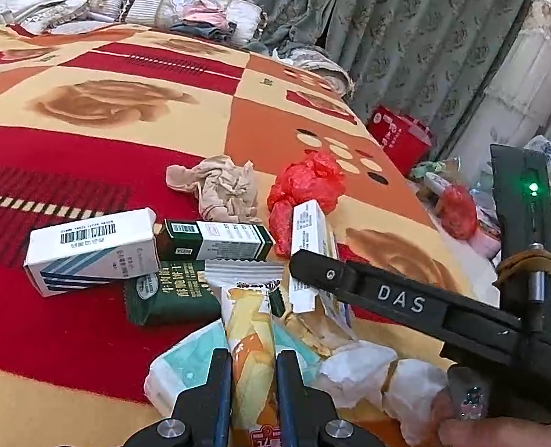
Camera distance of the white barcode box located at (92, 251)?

Roughly 16.5 cm from the viewpoint.

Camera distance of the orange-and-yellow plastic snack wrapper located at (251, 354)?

Roughly 10.8 cm from the viewpoint.

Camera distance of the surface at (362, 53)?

Roughly 200.9 cm from the viewpoint.

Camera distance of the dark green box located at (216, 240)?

Roughly 23.0 cm from the viewpoint.

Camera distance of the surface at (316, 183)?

Roughly 30.8 cm from the viewpoint.

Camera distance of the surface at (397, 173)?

Roughly 57.4 cm from the viewpoint.

